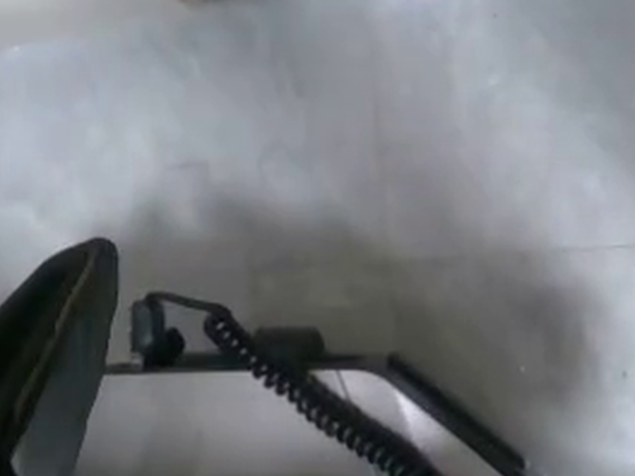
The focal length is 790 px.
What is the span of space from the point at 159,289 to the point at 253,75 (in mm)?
244

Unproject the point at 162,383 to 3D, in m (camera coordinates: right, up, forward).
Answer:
(-0.111, -0.105, 0.565)

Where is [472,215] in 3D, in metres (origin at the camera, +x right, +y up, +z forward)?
(0.154, 0.022, 0.778)

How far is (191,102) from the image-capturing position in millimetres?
829

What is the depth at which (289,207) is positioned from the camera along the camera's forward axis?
2.669ft

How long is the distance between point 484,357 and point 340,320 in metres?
0.151

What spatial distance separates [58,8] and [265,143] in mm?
243

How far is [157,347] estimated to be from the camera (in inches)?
23.29

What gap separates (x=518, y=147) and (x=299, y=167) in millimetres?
219

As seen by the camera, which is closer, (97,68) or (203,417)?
(203,417)

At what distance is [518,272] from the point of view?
2.532 feet

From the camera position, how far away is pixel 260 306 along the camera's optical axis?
32.27 inches

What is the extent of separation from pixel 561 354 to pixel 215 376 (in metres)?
0.382

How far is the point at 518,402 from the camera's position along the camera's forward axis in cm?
78.3

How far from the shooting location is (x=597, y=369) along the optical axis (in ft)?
2.501

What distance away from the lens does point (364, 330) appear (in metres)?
0.803

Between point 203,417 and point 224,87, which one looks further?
point 224,87

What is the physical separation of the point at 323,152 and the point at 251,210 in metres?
0.096

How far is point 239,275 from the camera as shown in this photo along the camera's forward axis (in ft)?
2.708

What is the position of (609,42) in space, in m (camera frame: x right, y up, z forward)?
(0.279, 0.186, 0.747)
